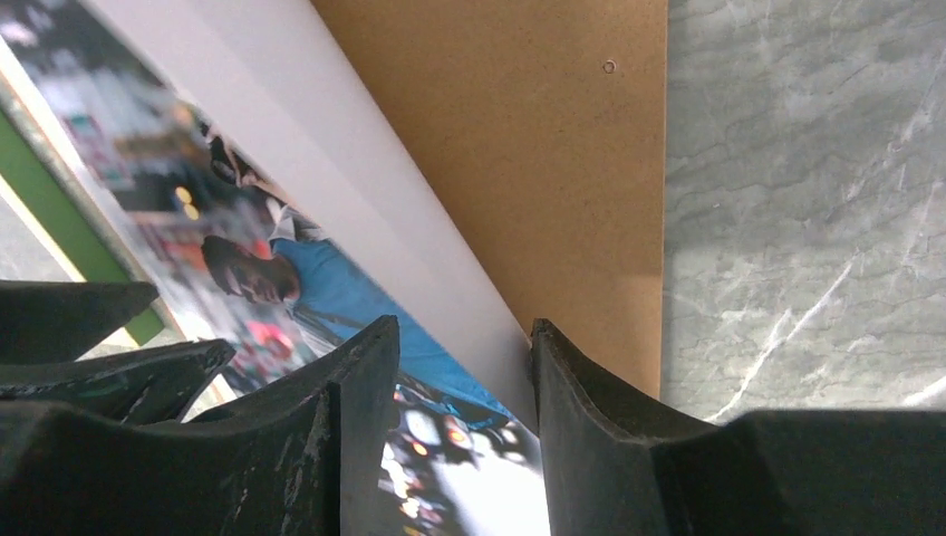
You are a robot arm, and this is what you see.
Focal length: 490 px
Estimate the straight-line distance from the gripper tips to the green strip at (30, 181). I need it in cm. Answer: around 28.0 cm
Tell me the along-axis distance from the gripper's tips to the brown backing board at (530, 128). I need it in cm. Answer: around 4.6 cm
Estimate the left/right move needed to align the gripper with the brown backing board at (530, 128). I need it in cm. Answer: right by 2.1 cm
